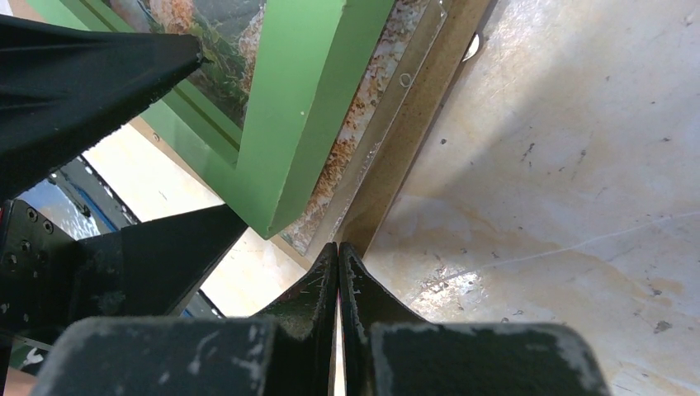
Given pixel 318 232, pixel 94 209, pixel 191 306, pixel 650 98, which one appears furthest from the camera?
pixel 94 209

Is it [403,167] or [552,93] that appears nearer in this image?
[552,93]

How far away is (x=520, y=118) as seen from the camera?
0.287ft

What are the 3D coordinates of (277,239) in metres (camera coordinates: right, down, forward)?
(-0.036, 0.020, 0.179)

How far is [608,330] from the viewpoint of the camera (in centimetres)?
10.0

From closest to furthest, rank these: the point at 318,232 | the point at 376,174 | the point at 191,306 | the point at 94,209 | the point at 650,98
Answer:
the point at 650,98
the point at 376,174
the point at 318,232
the point at 191,306
the point at 94,209

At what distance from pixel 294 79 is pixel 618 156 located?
0.08 meters

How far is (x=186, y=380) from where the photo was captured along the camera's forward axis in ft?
0.10

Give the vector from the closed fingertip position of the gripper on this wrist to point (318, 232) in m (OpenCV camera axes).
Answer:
(-0.010, -0.007, 0.007)

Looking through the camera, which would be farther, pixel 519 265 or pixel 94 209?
pixel 94 209

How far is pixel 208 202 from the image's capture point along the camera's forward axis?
0.21m

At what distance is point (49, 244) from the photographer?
0.15 meters

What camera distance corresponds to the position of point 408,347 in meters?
0.03

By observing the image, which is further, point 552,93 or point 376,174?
point 376,174

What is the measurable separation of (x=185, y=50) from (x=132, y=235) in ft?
0.35

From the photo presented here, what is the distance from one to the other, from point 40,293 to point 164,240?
4.7 centimetres

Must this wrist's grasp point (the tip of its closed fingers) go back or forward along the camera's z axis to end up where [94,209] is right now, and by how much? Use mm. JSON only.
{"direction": "forward", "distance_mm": 228}

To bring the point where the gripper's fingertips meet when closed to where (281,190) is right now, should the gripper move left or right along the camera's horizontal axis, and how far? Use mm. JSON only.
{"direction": "left", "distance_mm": 18}

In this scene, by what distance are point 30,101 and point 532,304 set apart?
0.14 metres

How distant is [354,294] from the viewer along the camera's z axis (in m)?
0.09

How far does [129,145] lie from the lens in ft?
0.82

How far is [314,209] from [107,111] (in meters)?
0.08

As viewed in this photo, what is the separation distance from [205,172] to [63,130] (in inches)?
2.30

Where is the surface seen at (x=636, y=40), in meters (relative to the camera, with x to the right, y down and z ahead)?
(0.055, -0.031, 0.068)

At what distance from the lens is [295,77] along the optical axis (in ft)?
0.30

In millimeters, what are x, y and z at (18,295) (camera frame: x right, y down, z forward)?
(-117, 34, 124)

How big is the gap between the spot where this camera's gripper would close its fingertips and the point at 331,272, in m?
0.04
